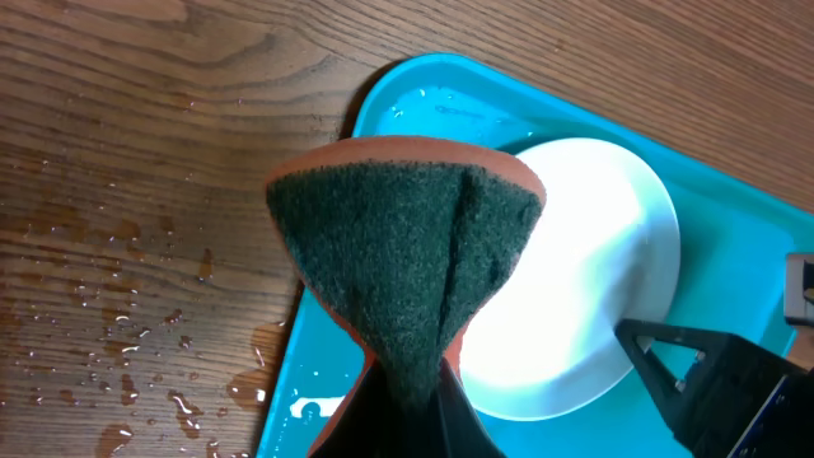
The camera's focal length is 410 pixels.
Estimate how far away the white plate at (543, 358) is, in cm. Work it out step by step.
Real size: about 19.4 cm
Edges: (537, 419), (619, 146)
Apparent size = sqrt((619 - 537)^2 + (419 - 146)^2) = 285 px
Distance = focal length * real size / apparent size = 410 * 19.4 / 285 = 27.9 cm
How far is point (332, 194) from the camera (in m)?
0.076
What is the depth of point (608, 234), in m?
0.282
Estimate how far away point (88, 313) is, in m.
0.206
